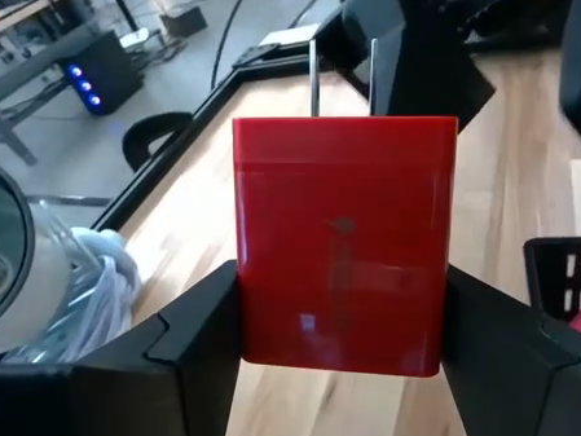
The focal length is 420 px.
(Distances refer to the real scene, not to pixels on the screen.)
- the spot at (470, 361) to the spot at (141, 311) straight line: 32.3 centimeters.
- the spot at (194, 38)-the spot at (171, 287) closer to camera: The spot at (171, 287).
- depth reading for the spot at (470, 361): 8.2 centimeters.
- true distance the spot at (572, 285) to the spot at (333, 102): 36.4 centimeters.
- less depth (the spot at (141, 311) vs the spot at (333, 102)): The spot at (141, 311).
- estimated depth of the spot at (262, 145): 8.9 centimeters.
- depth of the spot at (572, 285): 21.9 centimeters.
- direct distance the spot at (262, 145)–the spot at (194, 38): 456.2 centimeters.
